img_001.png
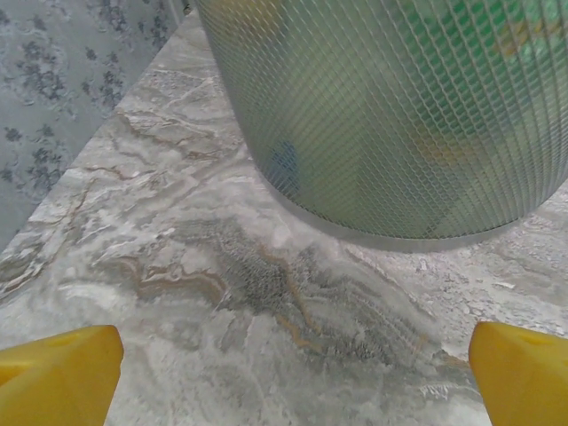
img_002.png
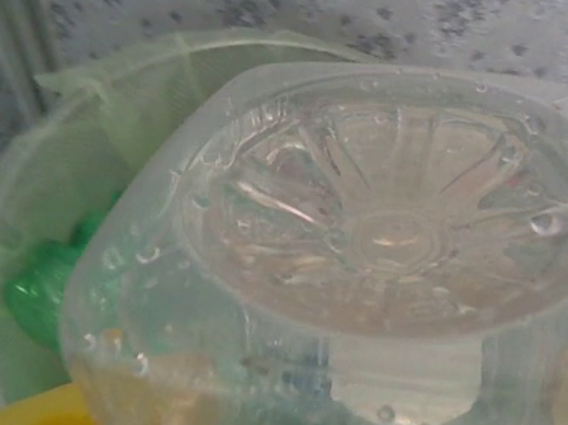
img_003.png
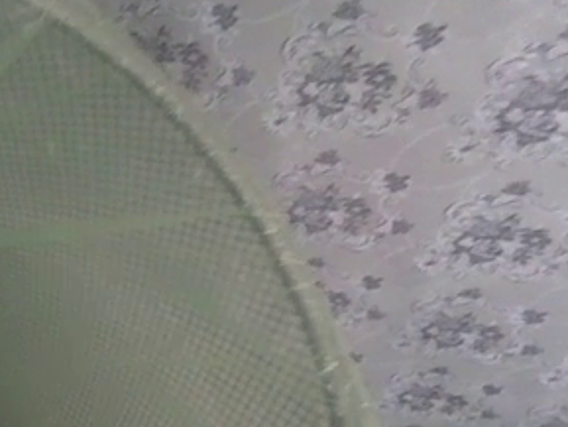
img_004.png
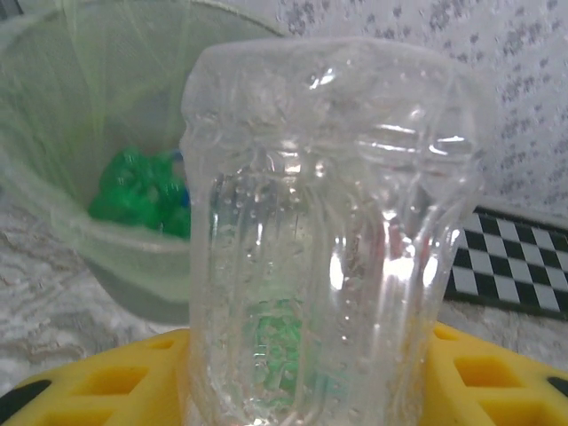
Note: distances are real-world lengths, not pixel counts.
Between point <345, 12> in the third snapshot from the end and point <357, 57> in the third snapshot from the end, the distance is 5.7 inches.
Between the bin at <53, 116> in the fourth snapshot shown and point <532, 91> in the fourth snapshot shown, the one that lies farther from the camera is point <532, 91> in the fourth snapshot shown.
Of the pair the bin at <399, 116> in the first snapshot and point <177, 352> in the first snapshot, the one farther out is point <177, 352> in the first snapshot.
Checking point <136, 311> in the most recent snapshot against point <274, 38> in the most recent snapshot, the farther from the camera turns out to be point <136, 311> in the most recent snapshot.
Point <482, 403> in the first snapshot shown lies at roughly 6.0 inches from the camera.
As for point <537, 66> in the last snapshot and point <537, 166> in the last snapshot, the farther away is point <537, 166> in the last snapshot.
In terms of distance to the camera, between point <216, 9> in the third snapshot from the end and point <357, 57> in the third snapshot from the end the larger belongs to point <216, 9> in the third snapshot from the end.
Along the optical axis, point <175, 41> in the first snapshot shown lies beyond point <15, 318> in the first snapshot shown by 6.2 inches.
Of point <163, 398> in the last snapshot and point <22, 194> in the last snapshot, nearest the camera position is point <163, 398> in the last snapshot.
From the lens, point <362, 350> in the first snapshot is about 6.7 inches away.
